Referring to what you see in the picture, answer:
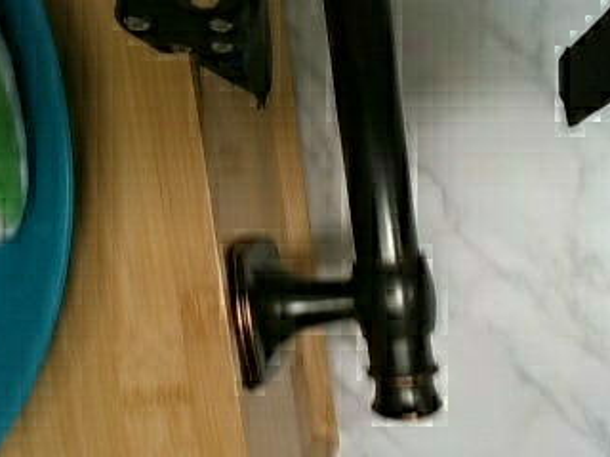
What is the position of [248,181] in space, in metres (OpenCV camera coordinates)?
(-0.021, -0.017, 0.218)

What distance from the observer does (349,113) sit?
0.19 m

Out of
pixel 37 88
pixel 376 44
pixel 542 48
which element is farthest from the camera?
pixel 542 48

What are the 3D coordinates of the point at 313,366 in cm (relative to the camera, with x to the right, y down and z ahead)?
(0.4, 6.4, 27.4)

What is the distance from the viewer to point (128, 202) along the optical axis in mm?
166

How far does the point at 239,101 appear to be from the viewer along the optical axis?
0.22 metres

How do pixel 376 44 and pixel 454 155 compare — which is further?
pixel 454 155

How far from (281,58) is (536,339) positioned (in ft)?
0.58

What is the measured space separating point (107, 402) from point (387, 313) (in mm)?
91

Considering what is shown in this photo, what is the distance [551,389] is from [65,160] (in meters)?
0.23

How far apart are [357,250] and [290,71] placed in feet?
0.39

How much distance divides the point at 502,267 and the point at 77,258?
0.615 ft

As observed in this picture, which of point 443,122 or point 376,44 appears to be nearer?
point 376,44

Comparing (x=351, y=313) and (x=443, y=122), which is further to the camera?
(x=443, y=122)

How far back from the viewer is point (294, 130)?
280 mm

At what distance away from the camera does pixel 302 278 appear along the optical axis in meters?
0.20

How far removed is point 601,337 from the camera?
0.27m

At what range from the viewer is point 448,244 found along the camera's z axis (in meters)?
0.28

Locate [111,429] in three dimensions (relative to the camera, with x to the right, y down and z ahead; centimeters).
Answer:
(-5.8, 6.0, 17.6)

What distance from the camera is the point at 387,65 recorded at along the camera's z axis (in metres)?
0.19

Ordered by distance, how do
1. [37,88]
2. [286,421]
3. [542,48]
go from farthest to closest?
1. [542,48]
2. [286,421]
3. [37,88]

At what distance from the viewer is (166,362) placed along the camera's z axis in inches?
6.68

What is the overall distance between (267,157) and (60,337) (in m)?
0.11
